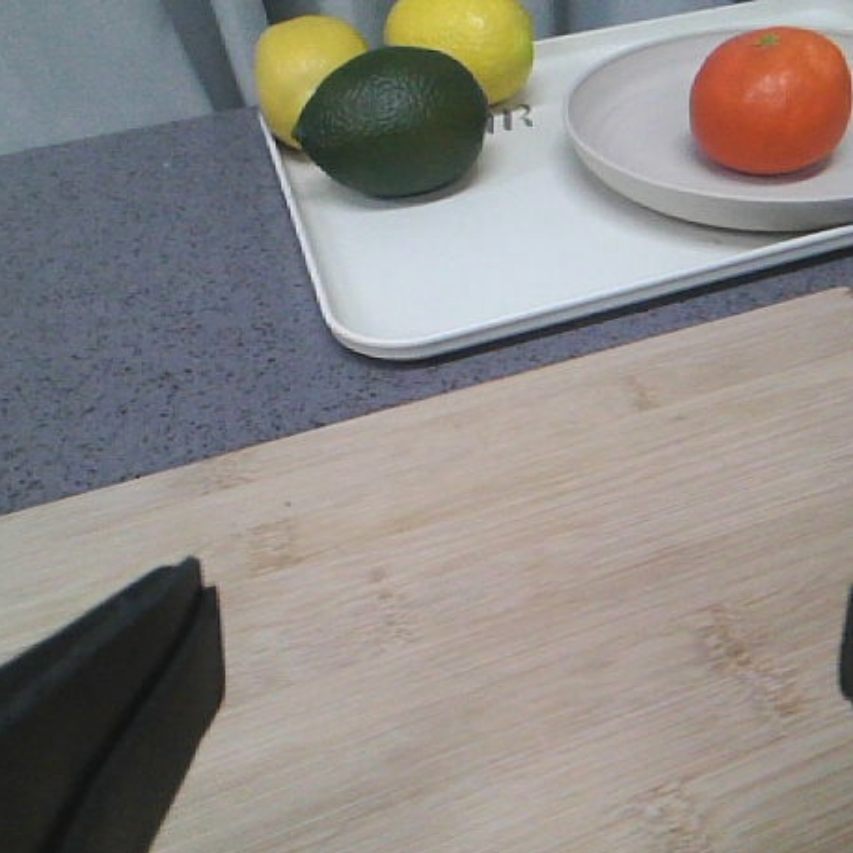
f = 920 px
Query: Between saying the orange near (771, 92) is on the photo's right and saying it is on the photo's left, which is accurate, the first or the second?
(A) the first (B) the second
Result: (A)
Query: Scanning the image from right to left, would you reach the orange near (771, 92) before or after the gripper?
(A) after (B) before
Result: (B)
